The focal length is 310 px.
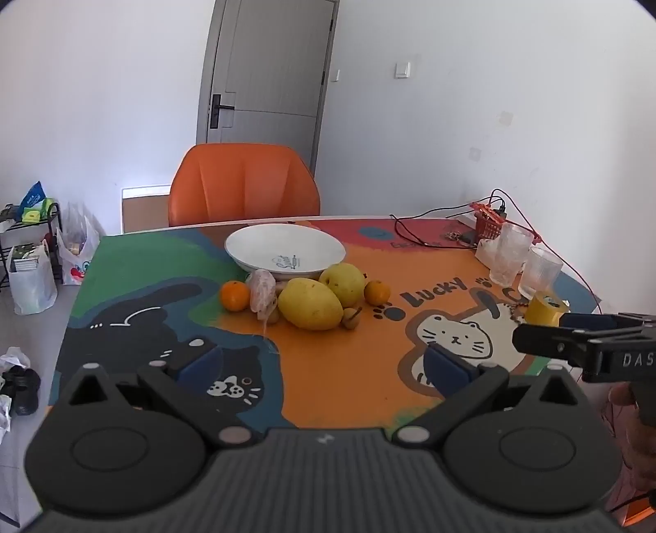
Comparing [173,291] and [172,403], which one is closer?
[172,403]

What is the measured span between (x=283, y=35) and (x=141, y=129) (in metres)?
1.134

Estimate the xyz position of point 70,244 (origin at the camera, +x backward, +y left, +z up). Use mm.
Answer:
(-1361, 1538, 179)

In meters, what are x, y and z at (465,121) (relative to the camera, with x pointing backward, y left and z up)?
(-1.027, -0.570, 0.618)

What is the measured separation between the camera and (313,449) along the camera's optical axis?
0.054 metres

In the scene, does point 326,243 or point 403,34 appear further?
point 403,34

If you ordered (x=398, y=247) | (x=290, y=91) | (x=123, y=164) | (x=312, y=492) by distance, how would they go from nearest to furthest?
(x=312, y=492)
(x=398, y=247)
(x=123, y=164)
(x=290, y=91)

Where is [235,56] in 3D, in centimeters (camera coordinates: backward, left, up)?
(-154.2, 57.4, 140.2)

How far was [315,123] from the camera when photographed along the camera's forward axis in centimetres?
204.6

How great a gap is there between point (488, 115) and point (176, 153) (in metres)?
1.756

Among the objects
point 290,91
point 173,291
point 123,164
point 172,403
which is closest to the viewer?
point 172,403

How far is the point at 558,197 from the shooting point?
0.750 meters

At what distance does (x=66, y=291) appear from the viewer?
54.51 inches

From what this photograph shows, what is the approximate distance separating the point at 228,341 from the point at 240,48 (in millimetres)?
1992

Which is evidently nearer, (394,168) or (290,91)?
(394,168)

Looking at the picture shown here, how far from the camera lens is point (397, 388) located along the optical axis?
1.007 feet

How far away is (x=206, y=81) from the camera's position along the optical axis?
1540 mm

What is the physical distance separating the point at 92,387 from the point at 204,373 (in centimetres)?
4.4

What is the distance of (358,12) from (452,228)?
5.440 ft

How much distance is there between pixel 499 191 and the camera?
3.138ft

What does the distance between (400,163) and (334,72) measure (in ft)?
3.245

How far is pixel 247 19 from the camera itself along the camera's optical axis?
1.428 meters

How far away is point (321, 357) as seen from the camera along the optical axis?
1.108ft
